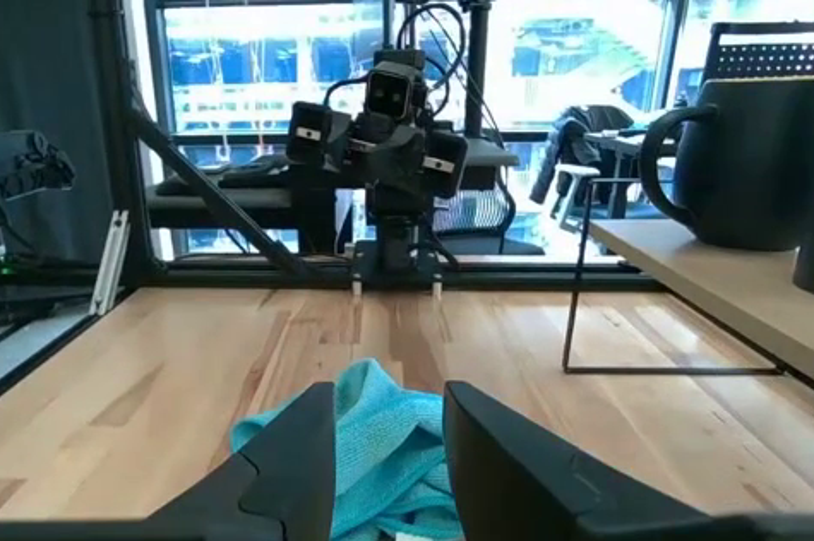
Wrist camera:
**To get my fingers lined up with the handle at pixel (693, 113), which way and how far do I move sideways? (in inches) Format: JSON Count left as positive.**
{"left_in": -8.4}

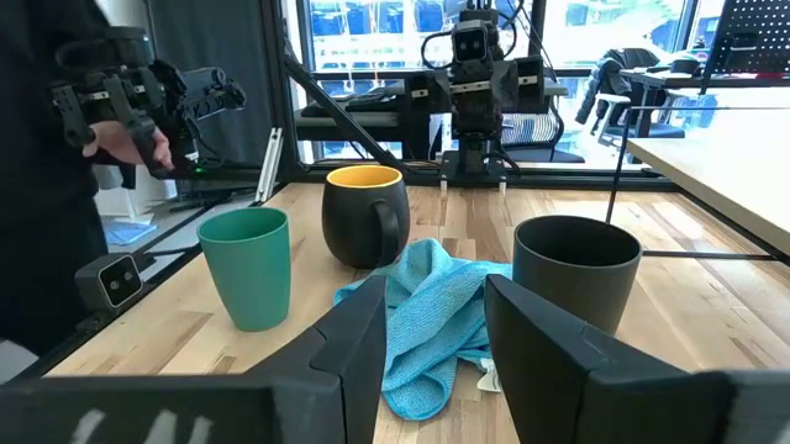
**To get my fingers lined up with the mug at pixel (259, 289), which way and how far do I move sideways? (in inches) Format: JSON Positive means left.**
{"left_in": 5.4}

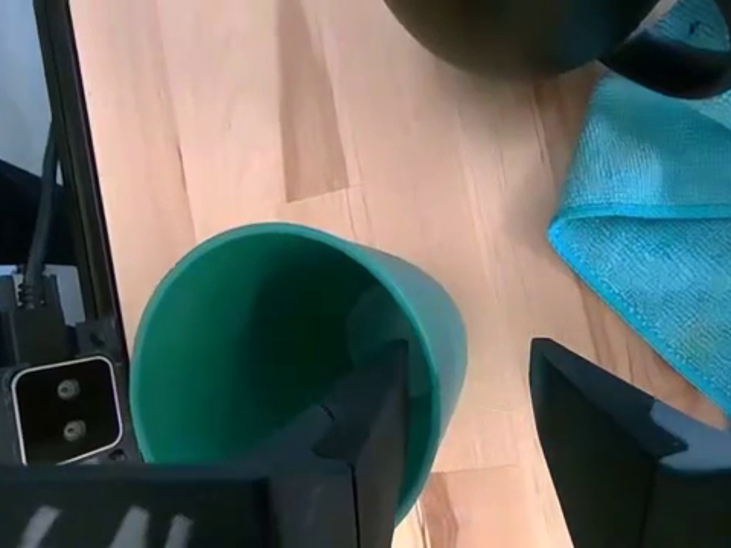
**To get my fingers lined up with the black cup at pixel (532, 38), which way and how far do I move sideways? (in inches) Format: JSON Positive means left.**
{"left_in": -0.7}

